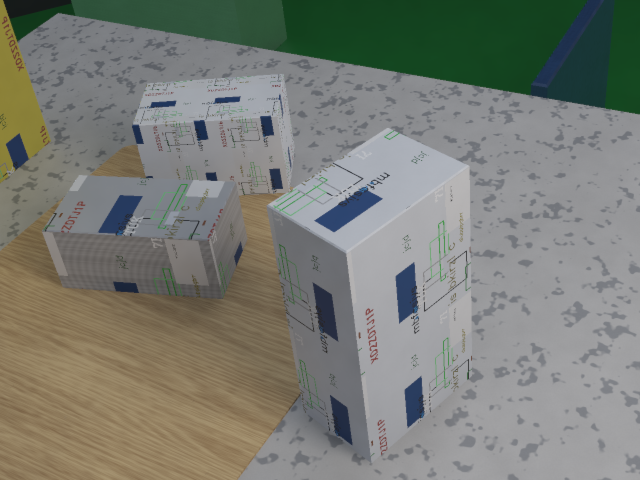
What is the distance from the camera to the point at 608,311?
662mm

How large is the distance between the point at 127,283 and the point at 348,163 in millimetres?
254

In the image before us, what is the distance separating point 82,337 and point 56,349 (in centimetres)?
2.0

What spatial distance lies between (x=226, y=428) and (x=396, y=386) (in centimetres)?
12.0

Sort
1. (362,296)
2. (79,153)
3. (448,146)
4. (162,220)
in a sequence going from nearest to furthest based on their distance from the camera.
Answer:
(362,296)
(162,220)
(448,146)
(79,153)

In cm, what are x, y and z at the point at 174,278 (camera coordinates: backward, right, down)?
(-70.7, -10.6, 2.8)

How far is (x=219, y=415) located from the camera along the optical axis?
0.626 metres

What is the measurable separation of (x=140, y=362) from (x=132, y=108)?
13.57 inches

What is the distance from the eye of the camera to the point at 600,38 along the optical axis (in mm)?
2045

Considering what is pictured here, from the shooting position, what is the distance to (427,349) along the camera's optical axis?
57.5 centimetres

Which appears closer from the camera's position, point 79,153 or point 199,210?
point 199,210

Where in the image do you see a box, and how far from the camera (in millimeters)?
(147,235), 686 millimeters

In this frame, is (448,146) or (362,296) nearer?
(362,296)

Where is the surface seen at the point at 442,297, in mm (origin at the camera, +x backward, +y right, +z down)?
(-562, 71, 33)

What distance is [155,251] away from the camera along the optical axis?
693 millimetres

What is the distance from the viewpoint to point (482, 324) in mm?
666

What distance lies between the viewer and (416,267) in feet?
1.737

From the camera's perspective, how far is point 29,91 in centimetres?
86.7
